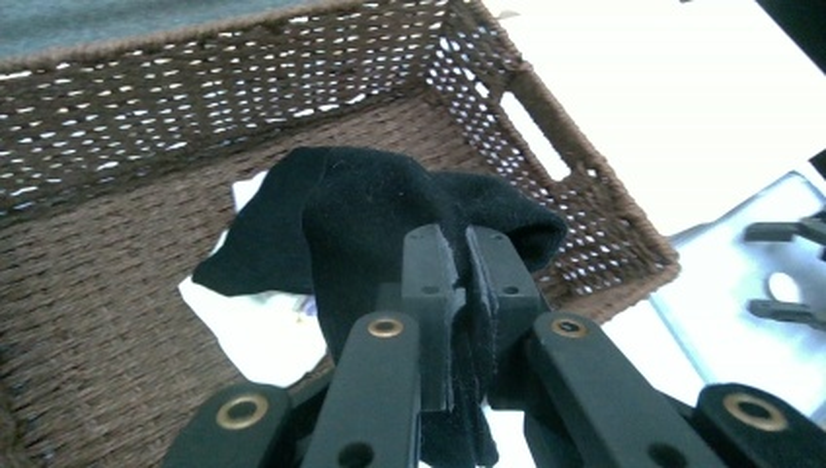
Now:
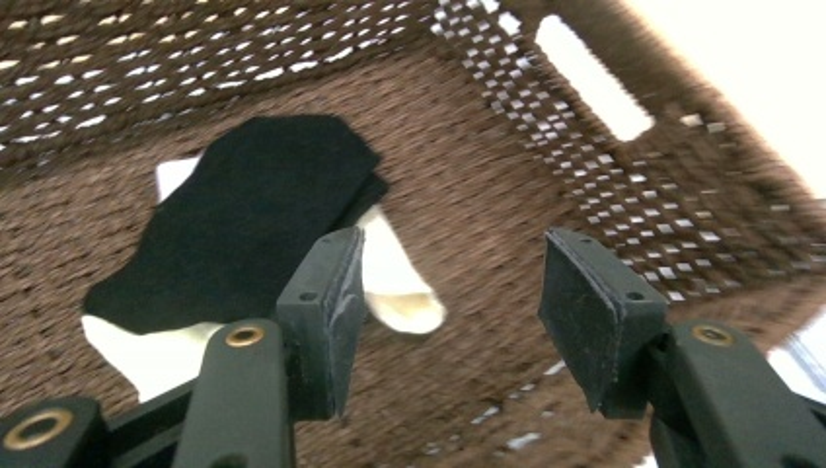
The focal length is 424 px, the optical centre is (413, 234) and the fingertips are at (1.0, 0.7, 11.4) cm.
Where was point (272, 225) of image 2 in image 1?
[319, 227]
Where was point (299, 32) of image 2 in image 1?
[329, 85]
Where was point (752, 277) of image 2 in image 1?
[626, 276]
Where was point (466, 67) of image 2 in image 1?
[451, 112]
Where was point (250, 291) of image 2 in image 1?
[303, 272]
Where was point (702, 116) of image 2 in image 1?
[596, 171]
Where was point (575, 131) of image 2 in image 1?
[524, 170]
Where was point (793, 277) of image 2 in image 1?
[644, 276]
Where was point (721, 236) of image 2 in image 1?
[610, 249]
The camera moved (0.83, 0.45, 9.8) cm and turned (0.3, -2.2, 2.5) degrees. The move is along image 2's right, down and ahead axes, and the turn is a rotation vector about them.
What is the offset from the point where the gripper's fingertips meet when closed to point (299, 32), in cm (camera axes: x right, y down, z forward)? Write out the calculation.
In image 1: (329, 85)
Lens distortion: small
With the camera's turn undone = (329, 85) rotated by (-0.3, 2.2, -2.5) degrees = (340, 92)
Disparity in y = 92 - 32 = 60 px
Pixels from centre = 92 - 234 = -142 px
Depth = (focal length * move down - pixels from centre * move ahead) / disparity = (424 * 0.45 - (-142) * 9.8) / 60 = (190.8 - (-1391.6)) / 60 = 1582.4 / 60 = 26.4 cm
Right of the camera = (x - centre x) * depth / focal length = (299 - 413) * 26.4 / 424 = -7.1 cm
Down from the camera = (y - centre y) * depth / focal length = (32 - 234) * 26.4 / 424 = -12.6 cm
Offset = (right, down, depth) - fingertips = (-7.1, -12.6, 26.4) - (1.0, 0.7, 11.4) = (-8.1, -13.3, 15.0) cm
If I closed now, would that point be between the fingertips? no
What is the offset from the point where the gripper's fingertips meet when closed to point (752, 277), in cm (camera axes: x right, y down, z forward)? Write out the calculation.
In image 1: (626, 276)
Lens distortion: small
With the camera's turn undone = (626, 276) rotated by (-0.3, 2.2, -2.5) degrees = (649, 269)
Disparity in x = 649 - 752 = -103 px
Pixels from centre = 649 - 413 = 236 px
Depth = (focal length * move right - pixels from centre * move ahead) / disparity = (424 * 0.83 - 236 * 9.8) / (-103) = (351.92 - 2312.8) / (-103) = -1960.88 / (-103) = 19.0 cm
Right of the camera ~ 15.4 cm
Down from the camera ~ 2.0 cm
Offset = (right, down, depth) - fingertips = (15.4, 2.0, 19.0) - (1.0, 0.7, 11.4) = (14.4, 1.3, 7.6) cm
If I closed now, would that point be between the fingertips? no
